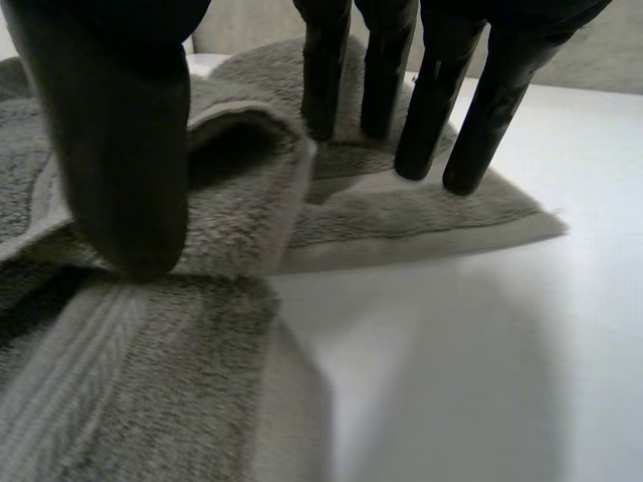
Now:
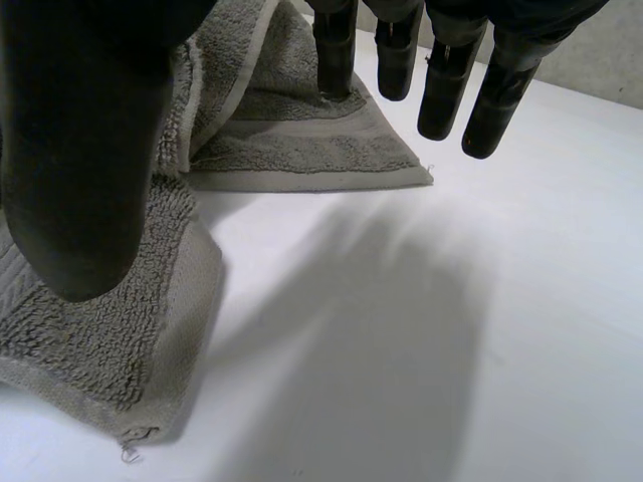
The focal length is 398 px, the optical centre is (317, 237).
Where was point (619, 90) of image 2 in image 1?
out of view
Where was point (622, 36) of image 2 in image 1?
out of view
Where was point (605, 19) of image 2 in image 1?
out of view
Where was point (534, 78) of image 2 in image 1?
[622, 92]
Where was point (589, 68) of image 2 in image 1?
out of view
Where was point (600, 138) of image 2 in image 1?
out of view
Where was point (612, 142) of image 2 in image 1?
out of view
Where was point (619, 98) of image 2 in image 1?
out of view
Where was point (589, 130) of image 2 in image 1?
out of view
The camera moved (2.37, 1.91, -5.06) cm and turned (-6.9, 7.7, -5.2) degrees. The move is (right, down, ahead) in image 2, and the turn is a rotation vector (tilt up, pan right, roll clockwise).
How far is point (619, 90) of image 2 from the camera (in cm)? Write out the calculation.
Same point in image 1: out of view, so can't triangulate
Estimated depth ≈ 57.2 cm
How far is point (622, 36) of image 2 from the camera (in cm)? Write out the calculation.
Same point in image 1: out of view, so can't triangulate
Estimated depth ≈ 54.3 cm
